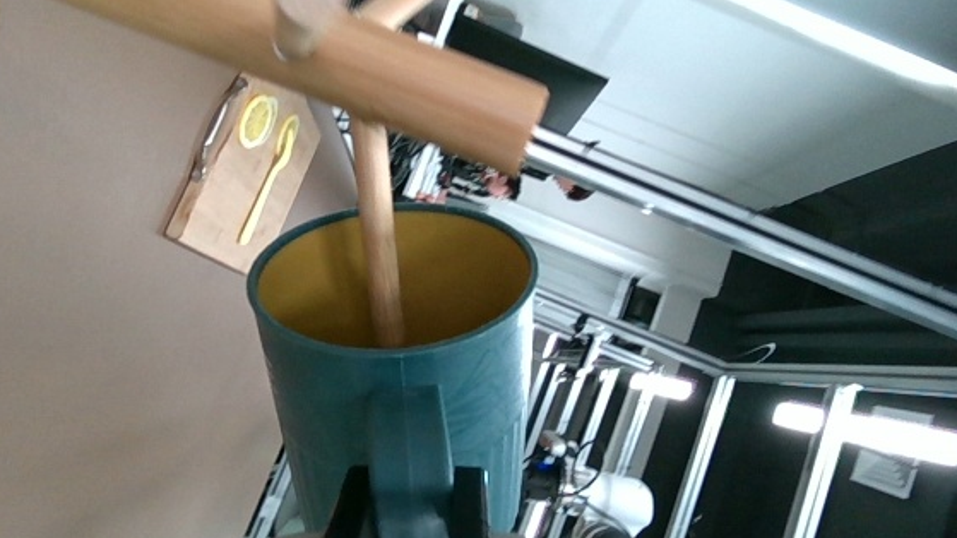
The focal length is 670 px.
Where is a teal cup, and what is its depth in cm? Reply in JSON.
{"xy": [433, 406], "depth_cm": 14.2}
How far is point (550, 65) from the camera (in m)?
1.290
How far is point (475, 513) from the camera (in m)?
0.136
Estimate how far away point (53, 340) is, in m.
0.536
